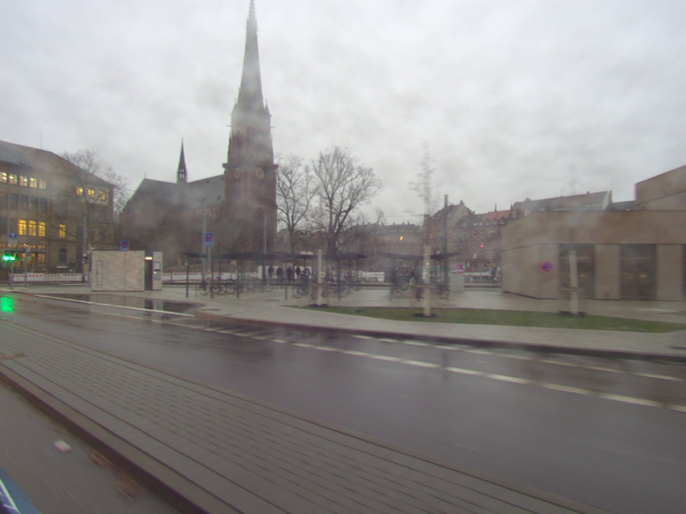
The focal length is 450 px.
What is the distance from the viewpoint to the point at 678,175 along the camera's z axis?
2598cm

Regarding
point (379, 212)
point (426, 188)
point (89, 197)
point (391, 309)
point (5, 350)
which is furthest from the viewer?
point (89, 197)

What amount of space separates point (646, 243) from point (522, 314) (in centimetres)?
975

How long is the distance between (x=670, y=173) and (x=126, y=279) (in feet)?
117

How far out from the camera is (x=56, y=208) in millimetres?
76904

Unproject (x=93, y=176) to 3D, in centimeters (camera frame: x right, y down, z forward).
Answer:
(-4004, -1262, 7270)

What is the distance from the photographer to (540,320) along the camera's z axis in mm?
15448

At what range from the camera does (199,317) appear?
15184 mm

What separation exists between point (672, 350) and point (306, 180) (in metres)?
73.2

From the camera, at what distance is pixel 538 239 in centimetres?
2337

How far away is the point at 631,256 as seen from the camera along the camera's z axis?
2292cm

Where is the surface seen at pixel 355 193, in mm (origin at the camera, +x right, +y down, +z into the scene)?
(1887, -9690, 69875)

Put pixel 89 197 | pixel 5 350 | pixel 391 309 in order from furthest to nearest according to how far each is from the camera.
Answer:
1. pixel 89 197
2. pixel 391 309
3. pixel 5 350

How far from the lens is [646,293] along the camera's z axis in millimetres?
22820

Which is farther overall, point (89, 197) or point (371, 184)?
point (89, 197)

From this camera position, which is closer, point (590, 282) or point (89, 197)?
point (590, 282)

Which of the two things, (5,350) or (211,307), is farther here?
(211,307)

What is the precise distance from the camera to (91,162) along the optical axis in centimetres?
7536

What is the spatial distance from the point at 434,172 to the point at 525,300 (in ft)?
37.2

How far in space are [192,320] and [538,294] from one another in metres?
17.7

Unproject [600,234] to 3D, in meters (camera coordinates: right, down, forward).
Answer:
(13.29, -1.15, 22.86)

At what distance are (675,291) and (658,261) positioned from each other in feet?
5.40

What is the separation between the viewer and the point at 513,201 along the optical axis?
943 inches
